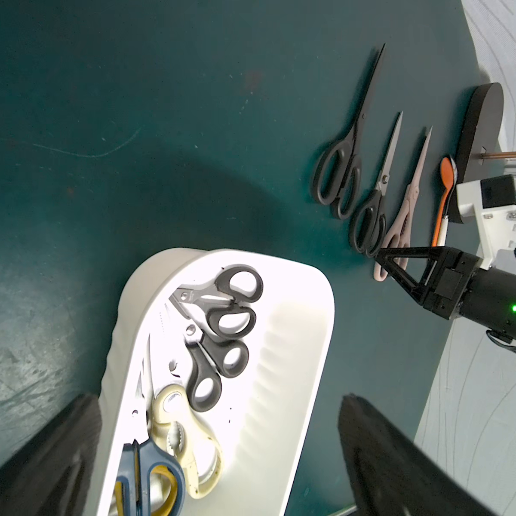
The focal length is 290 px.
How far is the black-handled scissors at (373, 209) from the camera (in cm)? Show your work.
True size ≈ 15.0 cm
Edges: (359, 252), (399, 134)
Apparent size = √((399 - 359)² + (252 - 134)²) = 125 px
Depth = focal length × true size / apparent size = 290 × 15.0 / 125 = 34.8 cm
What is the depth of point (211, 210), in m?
0.22
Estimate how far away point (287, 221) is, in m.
0.27
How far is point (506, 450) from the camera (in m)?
0.59
